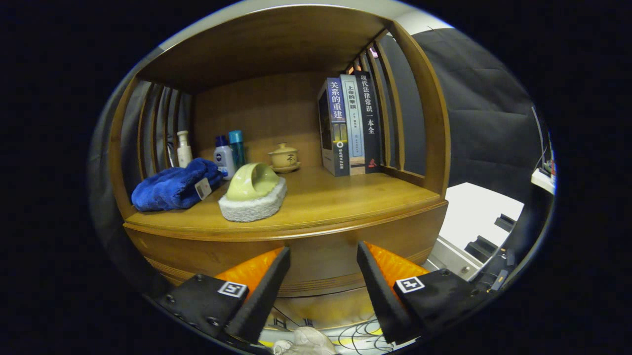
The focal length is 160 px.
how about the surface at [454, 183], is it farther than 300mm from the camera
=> yep
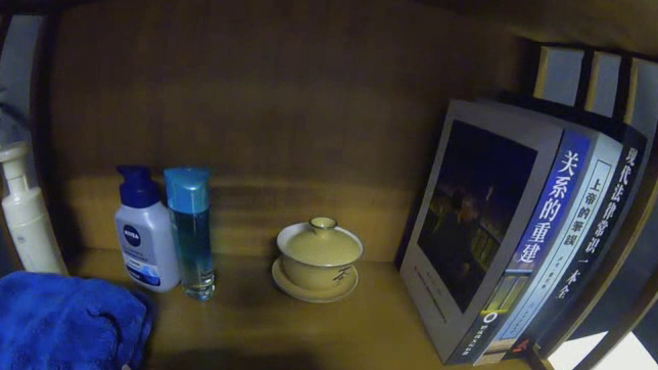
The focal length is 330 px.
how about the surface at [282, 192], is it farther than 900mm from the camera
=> nope
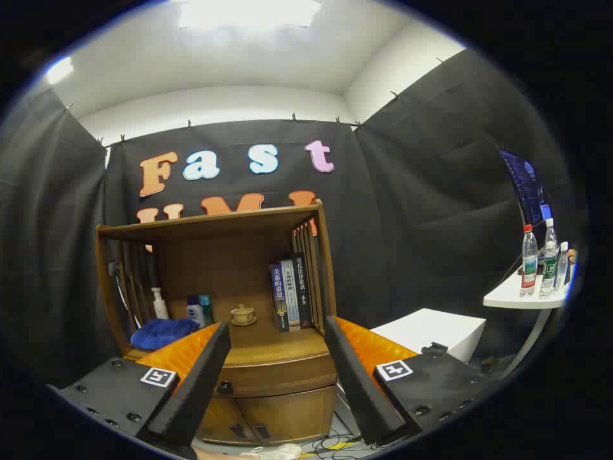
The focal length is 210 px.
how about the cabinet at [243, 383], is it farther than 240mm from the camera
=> yep
